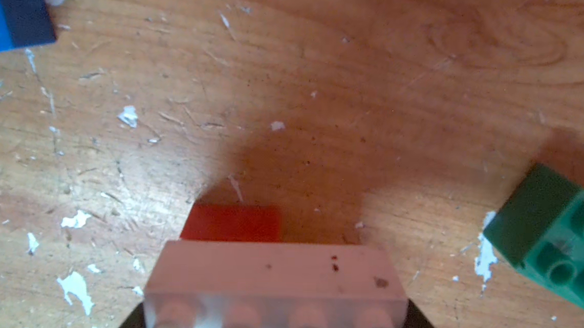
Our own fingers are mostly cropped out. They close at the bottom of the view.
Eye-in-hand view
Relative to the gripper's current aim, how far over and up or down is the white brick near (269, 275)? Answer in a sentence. Adjust 0.2cm to the left and 2.2cm up.
